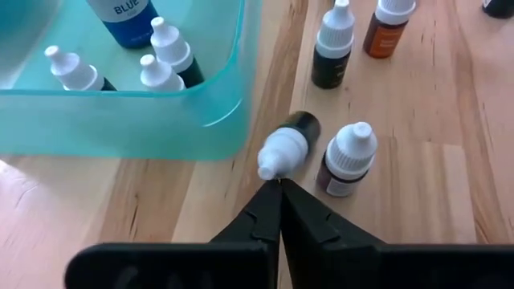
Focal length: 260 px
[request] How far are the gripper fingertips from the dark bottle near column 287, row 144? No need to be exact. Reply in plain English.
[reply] The gap from the gripper tips to the dark bottle near column 287, row 144 is around 2 cm.
